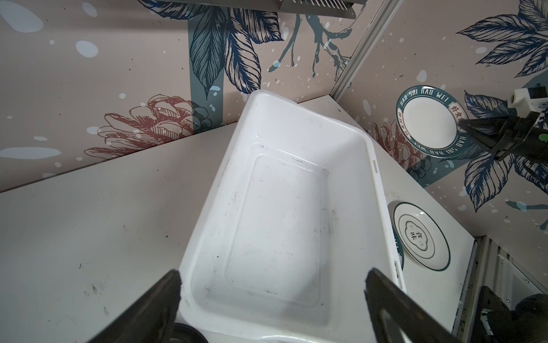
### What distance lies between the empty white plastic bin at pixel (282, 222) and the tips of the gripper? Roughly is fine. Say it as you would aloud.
Thirty-six centimetres.

